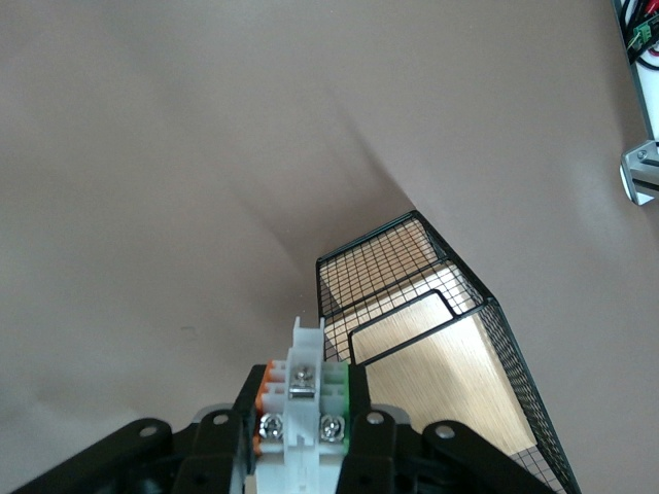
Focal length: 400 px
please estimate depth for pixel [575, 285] about 23.6 inches
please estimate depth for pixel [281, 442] about 4.9 inches
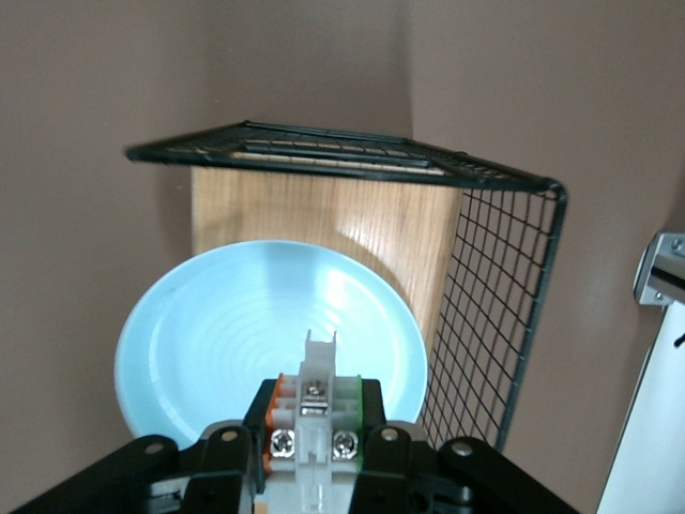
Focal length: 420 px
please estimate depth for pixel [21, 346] about 16.5 inches
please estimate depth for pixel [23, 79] about 13.5 inches
